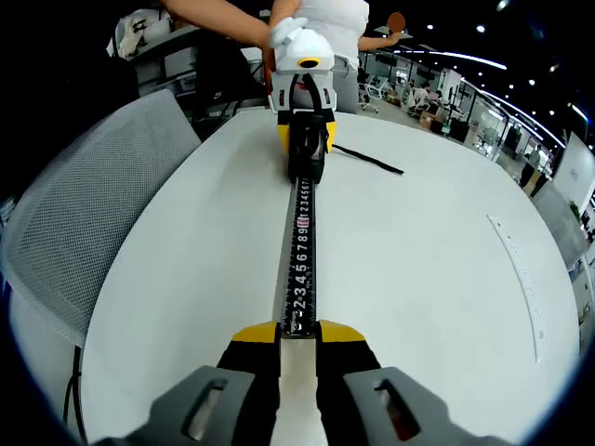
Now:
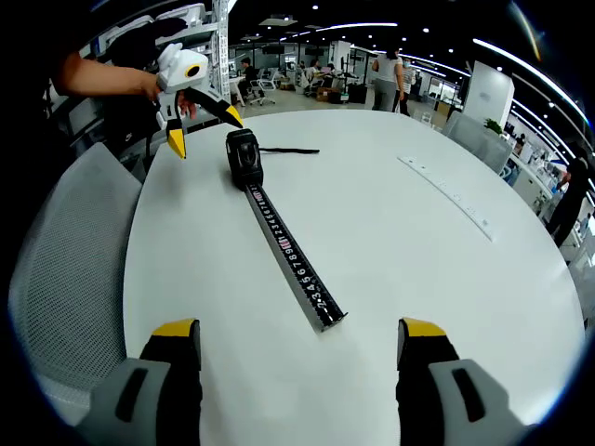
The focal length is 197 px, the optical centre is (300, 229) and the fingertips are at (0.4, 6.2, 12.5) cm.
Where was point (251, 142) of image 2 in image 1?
[318, 126]
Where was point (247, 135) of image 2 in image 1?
[316, 117]
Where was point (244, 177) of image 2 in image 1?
[297, 166]
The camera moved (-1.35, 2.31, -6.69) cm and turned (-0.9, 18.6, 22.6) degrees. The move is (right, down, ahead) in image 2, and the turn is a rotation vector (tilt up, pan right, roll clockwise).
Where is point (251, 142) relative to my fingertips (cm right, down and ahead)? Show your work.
In image 1: (318, 126)
Lens distortion: too large to triangulate
Estimated depth: about 26.3 cm
Right of the camera: about -7.1 cm
Down from the camera: about -12.7 cm
From the fingertips = (right, down, depth) - fingertips = (-7.1, -12.7, 26.3) - (0.4, 6.2, 12.5) = (-7.5, -18.9, 13.8) cm
Would the fingertips close on that exact spot? no
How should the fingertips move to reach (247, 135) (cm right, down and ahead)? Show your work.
In image 1: (316, 117)
Lens distortion: too large to triangulate
Estimated depth: about 26.2 cm
Right of the camera: about -7.8 cm
Down from the camera: about -13.9 cm
From the fingertips = (right, down, depth) - fingertips = (-7.8, -13.9, 26.2) - (0.4, 6.2, 12.5) = (-8.2, -20.1, 13.7) cm
Would the fingertips close on that exact spot? no
